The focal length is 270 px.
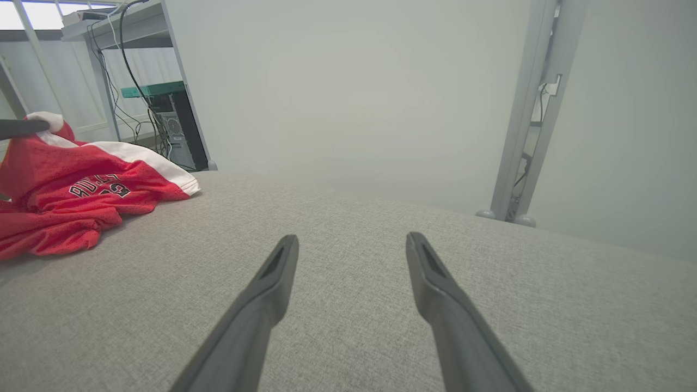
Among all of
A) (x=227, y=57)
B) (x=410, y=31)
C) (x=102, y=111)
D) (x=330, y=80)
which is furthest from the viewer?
(x=102, y=111)

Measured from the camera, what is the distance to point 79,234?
0.274m

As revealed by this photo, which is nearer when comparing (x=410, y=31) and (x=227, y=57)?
(x=410, y=31)

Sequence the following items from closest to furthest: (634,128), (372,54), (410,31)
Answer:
1. (634,128)
2. (410,31)
3. (372,54)

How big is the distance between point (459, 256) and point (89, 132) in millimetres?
2793

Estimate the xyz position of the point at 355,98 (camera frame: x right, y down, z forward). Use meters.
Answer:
(0.017, -0.272, 0.607)

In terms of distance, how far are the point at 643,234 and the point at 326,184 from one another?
0.670m

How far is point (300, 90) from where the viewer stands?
0.671m

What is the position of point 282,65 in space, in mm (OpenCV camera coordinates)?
(-163, -384, 665)

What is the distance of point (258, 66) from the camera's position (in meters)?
0.704

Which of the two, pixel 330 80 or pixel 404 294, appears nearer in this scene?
pixel 404 294

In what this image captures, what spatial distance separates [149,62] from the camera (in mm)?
2272

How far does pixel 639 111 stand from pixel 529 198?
0.205 metres

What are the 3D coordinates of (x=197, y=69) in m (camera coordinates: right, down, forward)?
(-0.472, -0.468, 0.829)

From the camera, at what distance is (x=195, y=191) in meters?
0.383

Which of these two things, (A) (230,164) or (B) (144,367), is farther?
(A) (230,164)

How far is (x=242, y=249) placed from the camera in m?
0.253

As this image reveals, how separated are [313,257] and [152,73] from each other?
2.974 meters

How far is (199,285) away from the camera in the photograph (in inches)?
8.34

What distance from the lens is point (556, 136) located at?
45.5cm

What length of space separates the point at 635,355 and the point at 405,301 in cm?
13.1

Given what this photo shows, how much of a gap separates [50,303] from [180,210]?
0.158 m

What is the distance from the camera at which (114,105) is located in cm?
189.7
